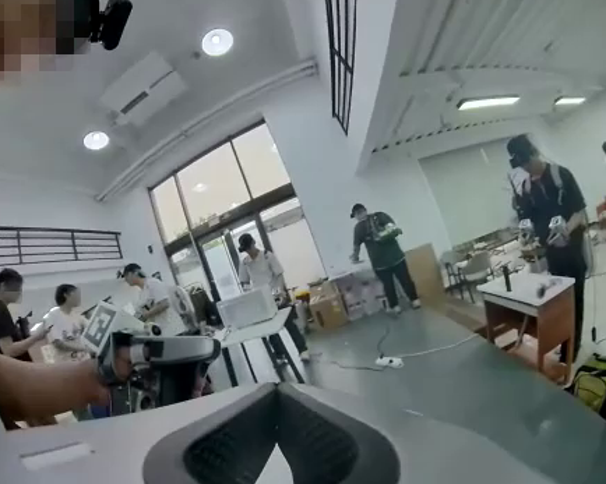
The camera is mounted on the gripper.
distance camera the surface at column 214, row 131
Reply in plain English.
The camera sees the surface at column 214, row 131 at a depth of 4.42 metres.
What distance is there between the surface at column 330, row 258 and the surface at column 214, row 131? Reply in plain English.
The straight-line distance between the surface at column 330, row 258 and the surface at column 214, row 131 is 3.84 metres.
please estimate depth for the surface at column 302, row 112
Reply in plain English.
Along the camera's viewing axis, the surface at column 302, row 112 is 4.31 metres out.
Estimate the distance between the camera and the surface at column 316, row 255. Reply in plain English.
Relative to the camera, the surface at column 316, row 255 sits at a depth of 4.34 metres.
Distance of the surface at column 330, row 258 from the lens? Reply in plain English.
The surface at column 330, row 258 is at a depth of 4.14 metres.
